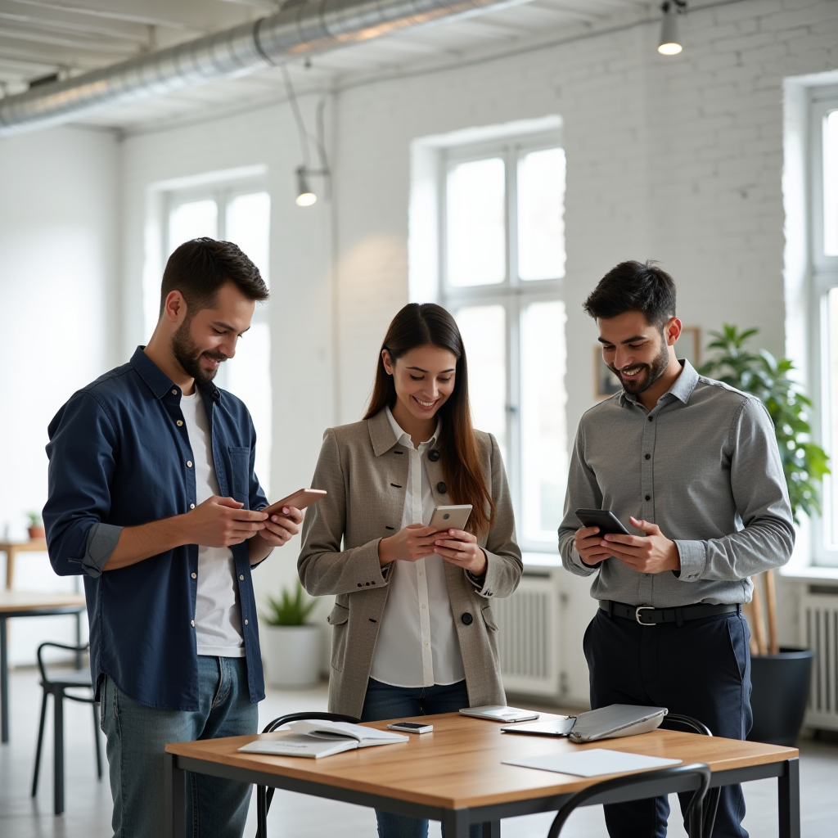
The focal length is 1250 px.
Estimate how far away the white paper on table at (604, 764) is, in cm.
244.0
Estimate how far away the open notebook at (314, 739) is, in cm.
263.3
